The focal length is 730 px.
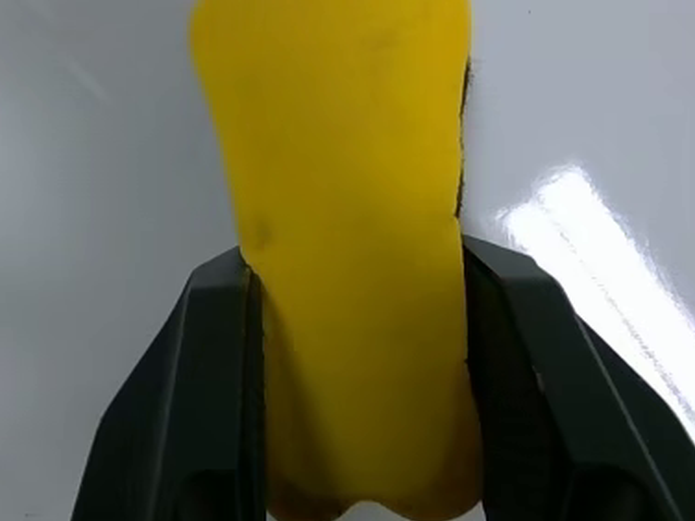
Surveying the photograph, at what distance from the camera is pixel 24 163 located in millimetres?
112

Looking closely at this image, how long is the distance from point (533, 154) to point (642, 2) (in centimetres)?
2.8

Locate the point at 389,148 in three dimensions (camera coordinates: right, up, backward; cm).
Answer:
(0.5, 1.3, -8.3)

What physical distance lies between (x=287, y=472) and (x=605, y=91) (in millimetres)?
73

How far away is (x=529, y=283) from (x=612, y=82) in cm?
5.0

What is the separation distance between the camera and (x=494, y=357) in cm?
8.0

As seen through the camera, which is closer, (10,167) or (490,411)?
(490,411)

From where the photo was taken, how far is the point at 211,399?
6.7 cm

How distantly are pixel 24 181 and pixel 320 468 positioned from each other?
0.067 meters

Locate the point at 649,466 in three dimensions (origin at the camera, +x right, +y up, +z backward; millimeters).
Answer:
(26, -18, -66)

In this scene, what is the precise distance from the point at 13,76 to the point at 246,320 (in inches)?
2.63

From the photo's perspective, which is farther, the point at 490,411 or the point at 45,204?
the point at 45,204

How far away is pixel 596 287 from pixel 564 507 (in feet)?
0.176

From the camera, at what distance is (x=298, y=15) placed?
0.272ft

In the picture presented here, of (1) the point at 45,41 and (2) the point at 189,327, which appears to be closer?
(2) the point at 189,327

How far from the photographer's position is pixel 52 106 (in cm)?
11.1

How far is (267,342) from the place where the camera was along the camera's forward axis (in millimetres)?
82

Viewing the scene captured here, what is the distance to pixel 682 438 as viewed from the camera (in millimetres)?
69

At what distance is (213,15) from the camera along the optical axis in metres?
0.083

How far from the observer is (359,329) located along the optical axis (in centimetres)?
8.4

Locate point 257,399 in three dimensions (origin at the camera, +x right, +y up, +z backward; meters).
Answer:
(-0.009, -0.013, -0.072)
